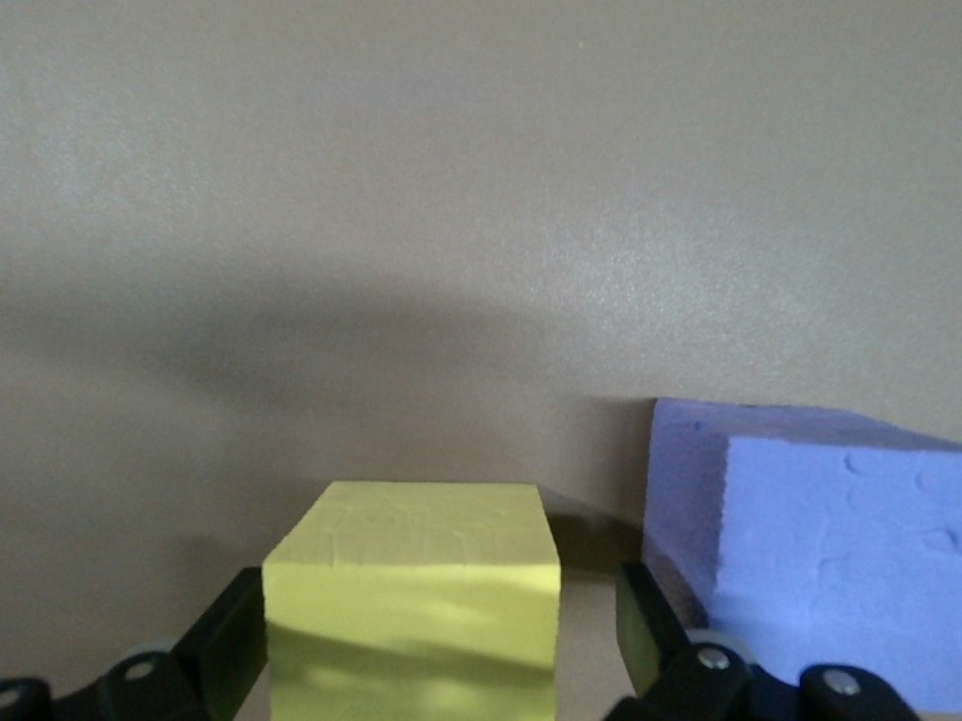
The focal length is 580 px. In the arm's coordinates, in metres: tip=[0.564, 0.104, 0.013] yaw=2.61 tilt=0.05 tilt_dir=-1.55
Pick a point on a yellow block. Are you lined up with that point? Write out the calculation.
Yellow block: at (412, 592)
Spot straight below the gripper: (446, 574)
Error right in the image ~ -0.002 m
Error up in the image ~ 0.016 m, ignoring height (the point only appears below the landing spot because of the viewpoint)
Image right, in the arm's axes = (cos(yaw), sin(yaw)) = (cos(2.61), sin(2.61)) = (-0.862, 0.507)
Image up, in the arm's axes = (-sin(yaw), cos(yaw)) = (-0.507, -0.862)
Move = error right * image right + error up * image up = -0.002 * (-0.862, 0.507) + 0.016 * (-0.507, -0.862) = (-0.006, -0.015) m
Target = tip + move = (0.564, 0.104) + (-0.006, -0.015) = (0.558, 0.089) m
Length of the move = sqrt((-0.006)**2 + (-0.015)**2) = 0.016 m
Lined up (within 0.02 m)? 0.016 < 0.02, so yes
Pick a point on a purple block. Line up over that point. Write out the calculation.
Purple block: at (803, 526)
Spot straight below the gripper: (446, 574)
Error right in the image ~ 0.079 m
Error up in the image ~ 0.028 m
Image right, in the arm's axes = (cos(yaw), sin(yaw)) = (cos(2.61), sin(2.61)) = (-0.862, 0.507)
Image up, in the arm's axes = (-sin(yaw), cos(yaw)) = (-0.507, -0.862)
Move = error right * image right + error up * image up = 0.079 * (-0.862, 0.507) + 0.028 * (-0.507, -0.862) = (-0.082, 0.016) m
Target = tip + move = (0.564, 0.104) + (-0.082, 0.016) = (0.482, 0.120) m
Length of the move = sqrt((-0.082)**2 + 0.016**2) = 0.084 m
Lined up already (within 0.02 m)? 0.084 >= 0.02, so no
